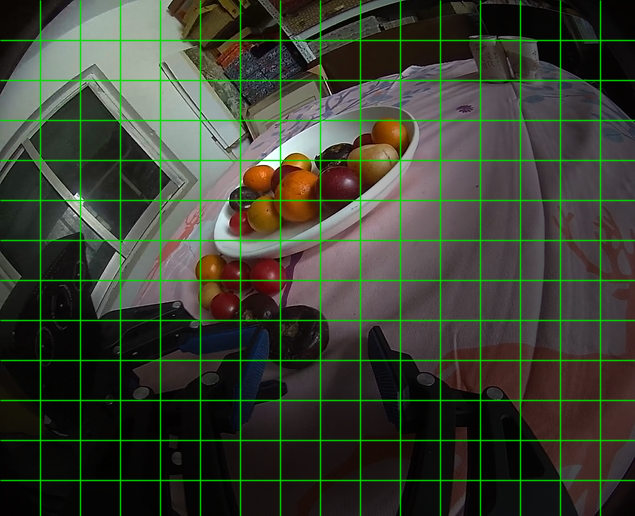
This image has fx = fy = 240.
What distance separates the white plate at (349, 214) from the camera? 157mm
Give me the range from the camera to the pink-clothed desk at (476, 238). 130mm
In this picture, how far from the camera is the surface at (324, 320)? 146mm
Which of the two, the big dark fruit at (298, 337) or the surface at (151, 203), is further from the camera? the surface at (151, 203)
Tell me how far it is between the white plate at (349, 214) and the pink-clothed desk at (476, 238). 85mm
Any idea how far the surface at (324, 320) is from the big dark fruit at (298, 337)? 20mm
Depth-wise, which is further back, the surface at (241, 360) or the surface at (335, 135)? the surface at (335, 135)
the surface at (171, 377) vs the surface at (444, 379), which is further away the surface at (171, 377)
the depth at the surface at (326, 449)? 102mm
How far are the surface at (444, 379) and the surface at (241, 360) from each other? 92mm
